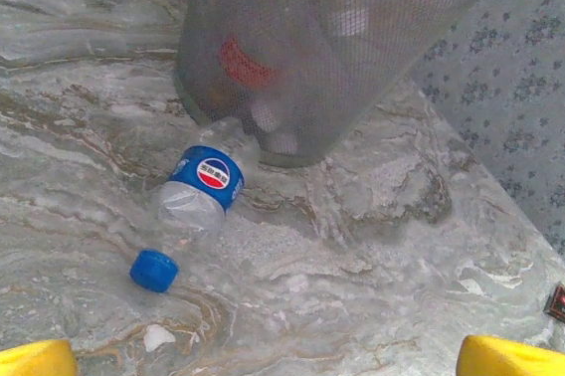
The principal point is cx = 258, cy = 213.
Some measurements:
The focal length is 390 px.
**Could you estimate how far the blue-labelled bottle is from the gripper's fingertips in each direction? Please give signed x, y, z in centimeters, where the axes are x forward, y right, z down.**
(21.5, -3.2, -7.7)

